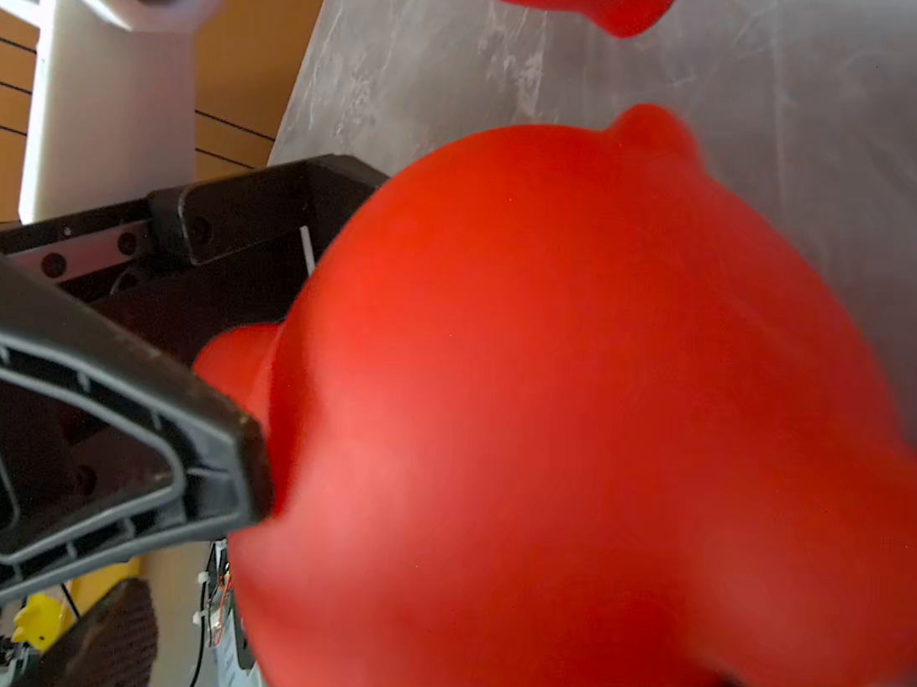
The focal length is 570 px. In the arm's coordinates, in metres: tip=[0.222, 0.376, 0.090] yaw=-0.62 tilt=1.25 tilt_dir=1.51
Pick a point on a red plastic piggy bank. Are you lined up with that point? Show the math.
Red plastic piggy bank: pixel (608, 496)
Spot straight below the gripper: (680, 609)
Error right in the picture ~ 0.044 m, after correcting for the viewing angle (in raw pixels, the point is left of the landing spot)
Error up in the picture ~ 0.012 m
Picture right, in the arm's axes = (cos(yaw), sin(yaw)) = (cos(-0.62), sin(-0.62)) = (0.814, -0.581)
Picture up, in the arm's axes = (-sin(yaw), cos(yaw)) = (0.581, 0.814)
Move = error right * picture right + error up * picture up = 0.044 * (0.814, -0.581) + 0.012 * (0.581, 0.814) = (0.043, -0.016) m
Target = tip + move = (0.222, 0.376) + (0.043, -0.016) = (0.265, 0.360) m
Distance to move = sqrt(0.043**2 + (-0.016)**2) = 0.046 m
Lined up (within 0.02 m)? 0.046 >= 0.02, so no
